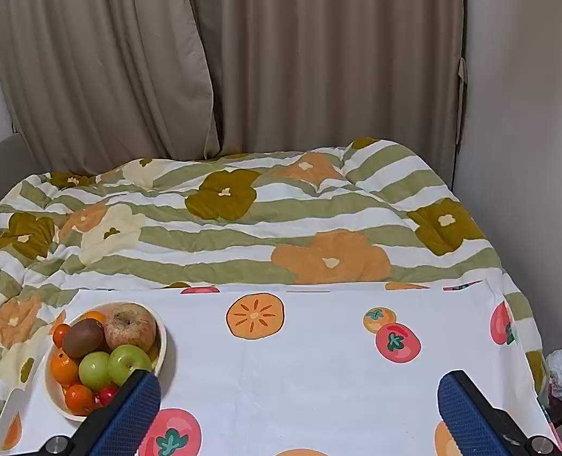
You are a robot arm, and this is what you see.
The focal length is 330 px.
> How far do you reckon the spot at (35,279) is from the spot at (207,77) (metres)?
0.909 m
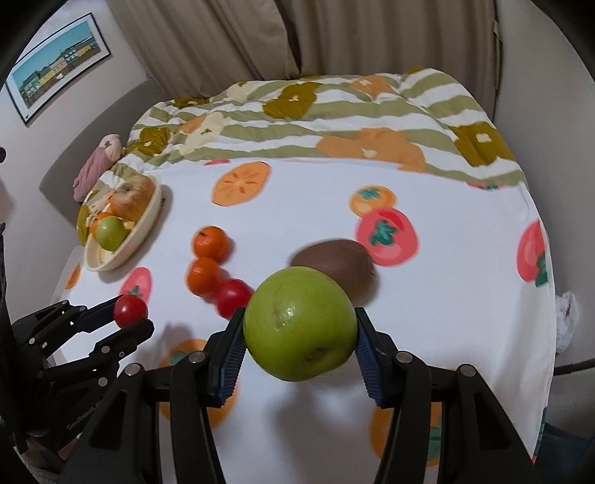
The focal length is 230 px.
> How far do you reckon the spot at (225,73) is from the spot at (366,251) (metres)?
1.483 m
